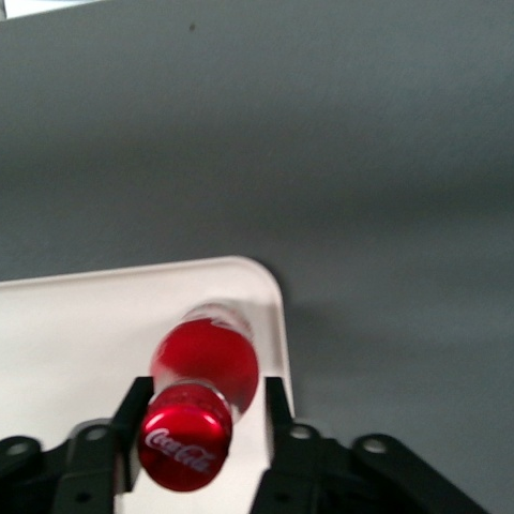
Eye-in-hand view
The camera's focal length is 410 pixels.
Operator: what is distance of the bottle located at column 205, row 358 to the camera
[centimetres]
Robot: 16.8 cm
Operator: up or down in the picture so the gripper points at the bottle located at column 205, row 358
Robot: Up
